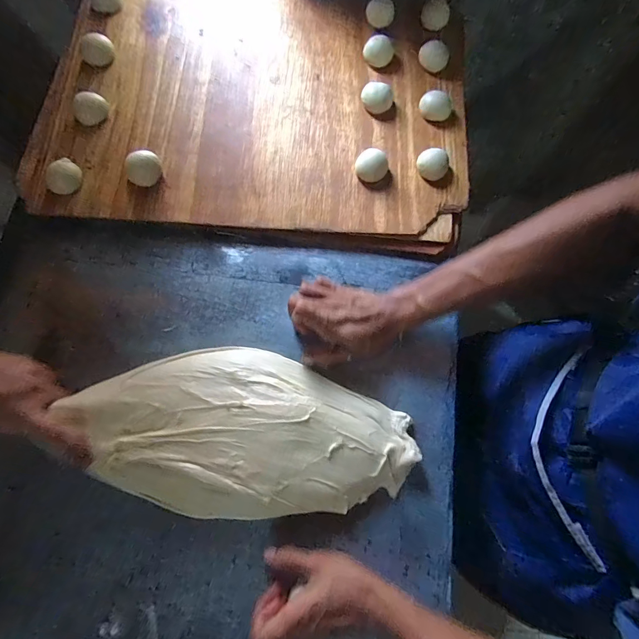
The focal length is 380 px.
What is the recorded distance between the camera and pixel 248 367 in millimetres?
450

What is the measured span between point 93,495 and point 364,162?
1.719 ft

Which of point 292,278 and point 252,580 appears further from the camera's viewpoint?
point 292,278

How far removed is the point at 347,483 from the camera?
413 millimetres

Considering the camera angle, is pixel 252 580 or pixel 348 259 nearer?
pixel 252 580

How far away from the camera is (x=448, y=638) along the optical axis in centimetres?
33.4

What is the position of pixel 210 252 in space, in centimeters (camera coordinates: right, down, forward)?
(-14.9, -9.1, 51.3)

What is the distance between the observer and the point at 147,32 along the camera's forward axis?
60.4cm

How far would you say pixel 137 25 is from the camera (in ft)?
1.992

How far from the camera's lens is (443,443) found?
0.452 meters

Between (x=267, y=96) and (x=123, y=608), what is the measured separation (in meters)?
0.670

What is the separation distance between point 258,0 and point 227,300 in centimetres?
53.9

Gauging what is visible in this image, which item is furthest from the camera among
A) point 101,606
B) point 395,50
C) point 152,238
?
point 395,50

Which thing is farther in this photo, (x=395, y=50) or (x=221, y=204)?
(x=395, y=50)

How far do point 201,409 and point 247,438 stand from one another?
0.206 feet

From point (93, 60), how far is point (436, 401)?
70.5 cm

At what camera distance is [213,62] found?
1.908 ft

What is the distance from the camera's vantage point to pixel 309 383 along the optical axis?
44.8 centimetres

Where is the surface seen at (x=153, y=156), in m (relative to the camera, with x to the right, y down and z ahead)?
(-0.224, -0.221, 0.509)

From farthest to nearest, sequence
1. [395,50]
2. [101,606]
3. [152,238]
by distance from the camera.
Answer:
[395,50], [152,238], [101,606]

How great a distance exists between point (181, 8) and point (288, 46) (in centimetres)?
21.1

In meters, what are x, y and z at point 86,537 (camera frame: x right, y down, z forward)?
(-0.257, 0.240, 0.415)

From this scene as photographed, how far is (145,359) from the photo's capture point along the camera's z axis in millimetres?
475
